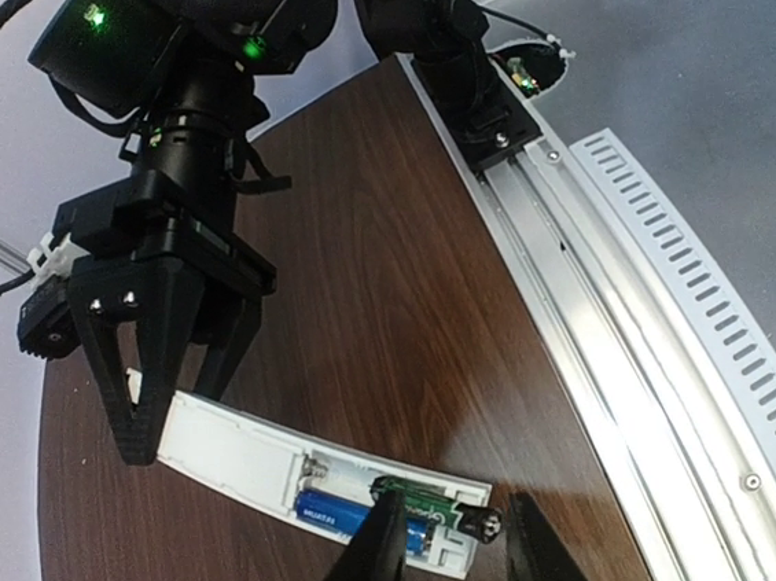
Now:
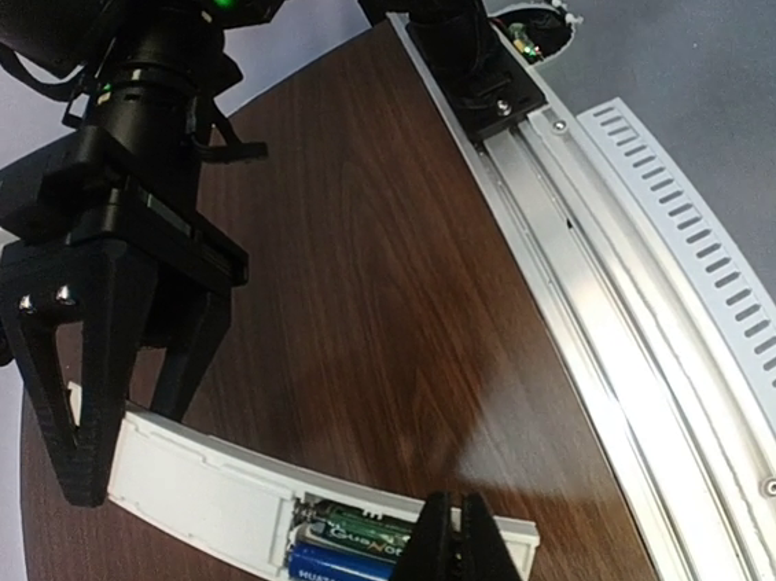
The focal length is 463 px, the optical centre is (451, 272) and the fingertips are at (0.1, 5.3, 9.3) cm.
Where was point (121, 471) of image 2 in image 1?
[169, 437]
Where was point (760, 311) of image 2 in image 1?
[738, 321]
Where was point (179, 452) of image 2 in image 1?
[217, 420]
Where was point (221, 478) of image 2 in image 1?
[249, 439]
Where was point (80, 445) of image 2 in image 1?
[137, 417]
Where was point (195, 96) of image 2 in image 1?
[232, 138]
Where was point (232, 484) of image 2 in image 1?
[257, 443]
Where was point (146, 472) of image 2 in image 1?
[189, 437]
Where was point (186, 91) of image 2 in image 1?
[224, 134]
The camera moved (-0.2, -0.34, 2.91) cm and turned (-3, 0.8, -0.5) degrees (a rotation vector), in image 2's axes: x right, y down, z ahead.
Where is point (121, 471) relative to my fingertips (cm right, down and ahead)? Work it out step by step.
Match in image 1: (169, 437)
Lens distortion: too large to triangulate
Depth by eye ≈ 10.2 cm
Right of the camera ≈ -9.6 cm
Down from the camera ≈ 5.8 cm
Offset = (right, down, depth) − fingertips = (-9.6, 5.8, 10.2) − (0.1, 5.3, 9.3) = (-9.7, 0.5, 0.9) cm
Would closing now pinch that exact spot? no
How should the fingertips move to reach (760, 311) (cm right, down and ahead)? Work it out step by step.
Match in image 1: (738, 321)
Lens distortion: too large to triangulate
Depth by eye ≈ 22.7 cm
Right of the camera ≈ 17.9 cm
Down from the camera ≈ 2.3 cm
Offset = (right, down, depth) − fingertips = (17.9, 2.3, 22.7) − (0.1, 5.3, 9.3) = (17.8, -3.0, 13.4) cm
Would closing now pinch that exact spot? no
